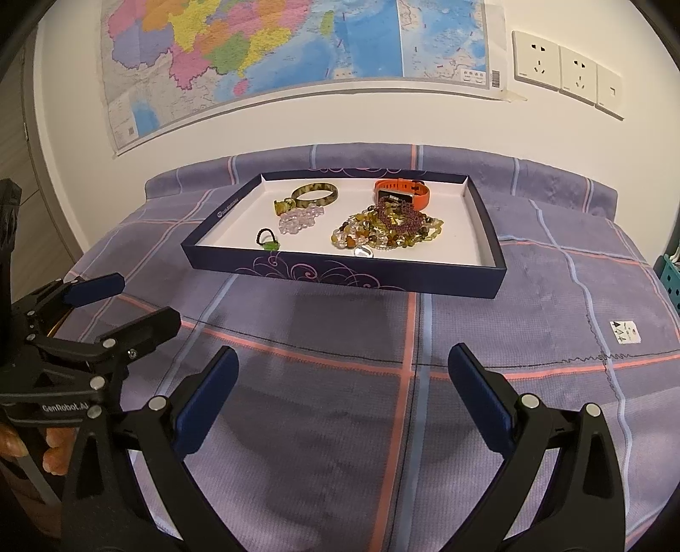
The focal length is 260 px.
Input: From where the camera sits, does the navy tray seen at 340,276 lie nearer than pixel 452,418?
Output: No.
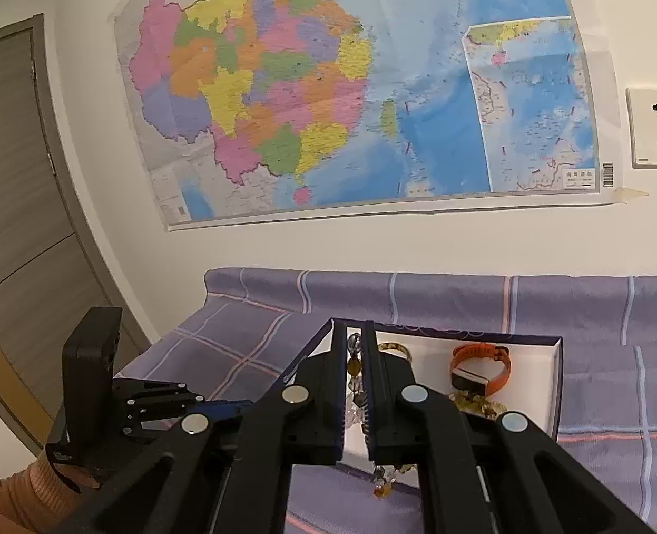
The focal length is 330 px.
Input: From where the camera sits, does pixel 308,438 lie nearer than pixel 358,316?
Output: Yes.
